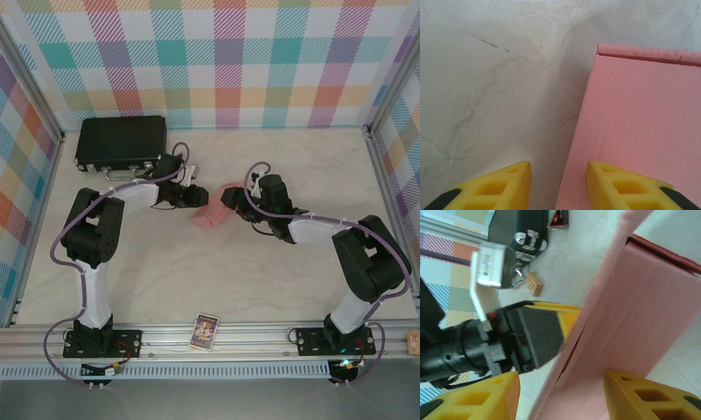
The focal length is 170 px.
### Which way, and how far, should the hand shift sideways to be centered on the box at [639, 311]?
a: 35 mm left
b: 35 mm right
b

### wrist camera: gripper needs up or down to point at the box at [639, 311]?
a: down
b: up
b

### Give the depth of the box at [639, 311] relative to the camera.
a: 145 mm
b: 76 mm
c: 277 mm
b

